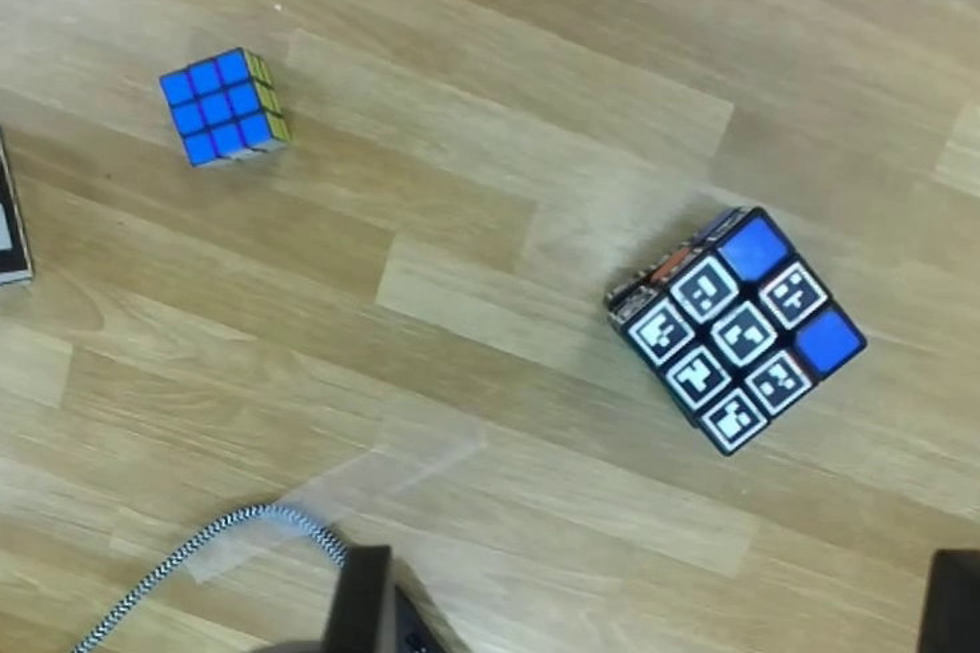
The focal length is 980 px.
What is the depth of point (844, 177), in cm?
33.5
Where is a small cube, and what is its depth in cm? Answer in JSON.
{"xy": [222, 99], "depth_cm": 31.0}
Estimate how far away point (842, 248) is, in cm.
34.2
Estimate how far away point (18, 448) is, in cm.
37.5
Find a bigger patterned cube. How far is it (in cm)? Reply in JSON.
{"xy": [731, 319], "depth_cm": 29.8}
